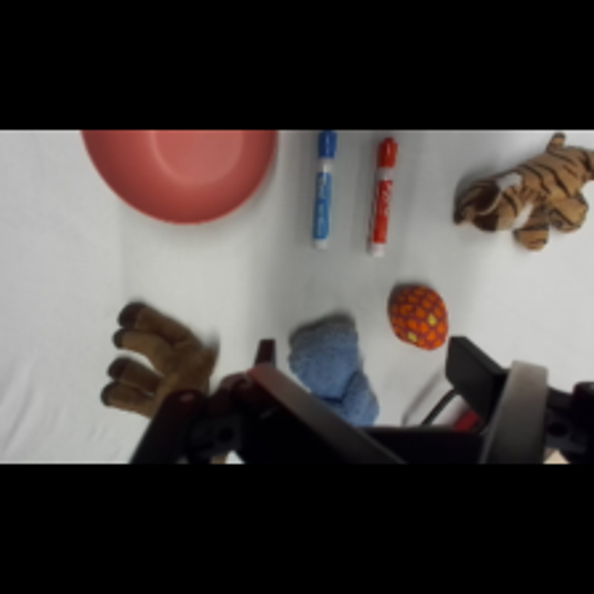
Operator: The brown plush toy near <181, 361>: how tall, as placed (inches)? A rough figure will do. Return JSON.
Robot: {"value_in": 2}
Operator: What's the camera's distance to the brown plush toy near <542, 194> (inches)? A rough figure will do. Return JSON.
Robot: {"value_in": 12}
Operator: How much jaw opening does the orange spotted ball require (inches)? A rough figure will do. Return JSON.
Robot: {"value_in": 2}
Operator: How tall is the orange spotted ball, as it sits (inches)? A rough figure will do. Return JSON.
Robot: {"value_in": 2}
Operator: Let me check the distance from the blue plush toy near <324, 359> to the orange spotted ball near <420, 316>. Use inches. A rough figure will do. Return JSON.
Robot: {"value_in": 4}
